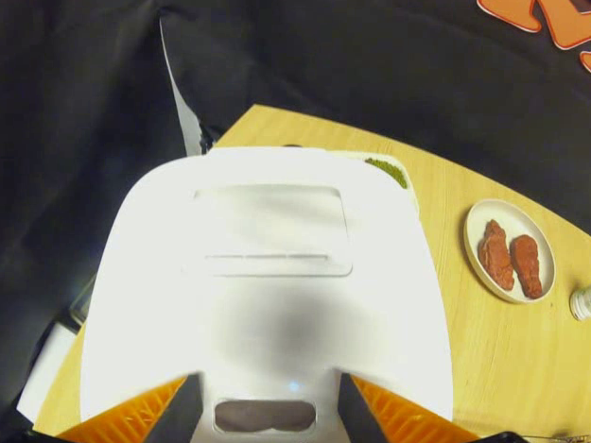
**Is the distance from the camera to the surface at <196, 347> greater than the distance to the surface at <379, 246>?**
nope

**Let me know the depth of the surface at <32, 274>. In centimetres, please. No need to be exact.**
~53 centimetres

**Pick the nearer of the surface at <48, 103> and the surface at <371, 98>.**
the surface at <48, 103>

